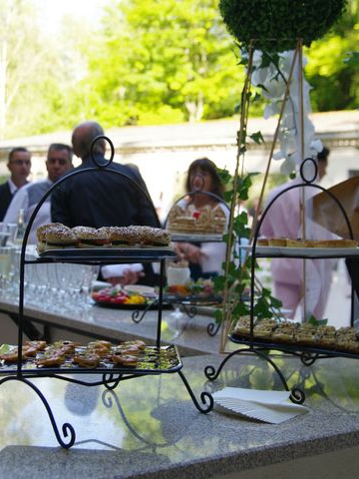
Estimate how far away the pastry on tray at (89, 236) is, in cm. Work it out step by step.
Opposite edges: (74, 234), (108, 238)
Physical size ≈ 7.4 cm
Size in the image = √((108 − 74)² + (238 − 234)²) = 34 px
Focal length ≈ 720 px
Distance = focal length × physical size ÷ size in the image = 720 × 7.4 ÷ 34 = 156.7 cm
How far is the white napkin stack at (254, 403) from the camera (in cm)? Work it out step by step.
Opposite edges: (214, 403), (308, 410)
Physical size ≈ 21.1 cm
Size in the image = √((308 − 214)² + (410 − 403)²) = 94 px
Distance = focal length × physical size ÷ size in the image = 720 × 21.1 ÷ 94 = 161.6 cm
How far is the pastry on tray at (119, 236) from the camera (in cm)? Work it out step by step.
Opposite edges: (103, 235), (138, 234)
Physical size ≈ 7.6 cm
Size in the image = √((138 − 103)² + (235 − 234)²) = 35 px
Distance = focal length × physical size ÷ size in the image = 720 × 7.6 ÷ 35 = 156.3 cm
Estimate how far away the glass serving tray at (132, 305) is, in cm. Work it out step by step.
Opposite edges: (93, 304), (170, 304)
Physical size ≈ 33.7 cm
Size in the image = 170 − 93 = 77 px
Distance = focal length × physical size ÷ size in the image = 720 × 33.7 ÷ 77 = 315.1 cm
